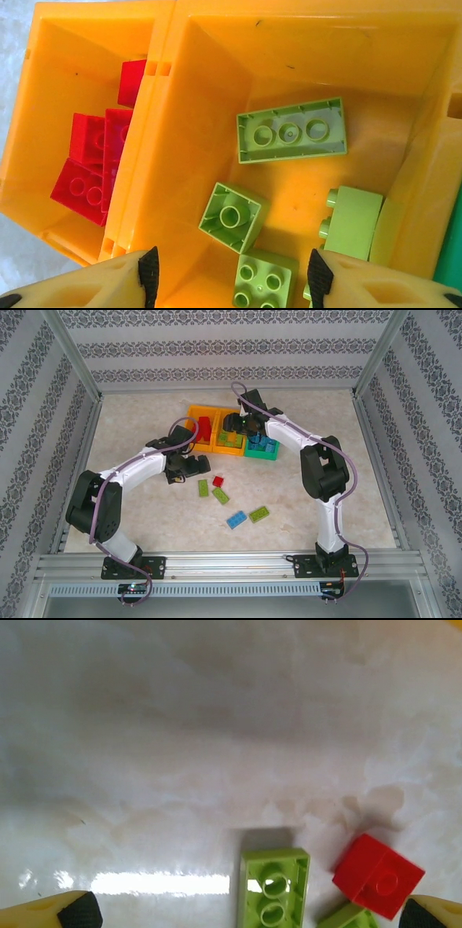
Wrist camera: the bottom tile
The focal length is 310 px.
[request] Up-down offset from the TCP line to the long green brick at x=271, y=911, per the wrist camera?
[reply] down 0.049 metres
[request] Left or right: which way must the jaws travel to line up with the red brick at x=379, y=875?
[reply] right
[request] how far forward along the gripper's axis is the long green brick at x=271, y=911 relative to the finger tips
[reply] 0.045 metres
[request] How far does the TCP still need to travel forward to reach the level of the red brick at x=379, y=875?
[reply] 0.051 metres
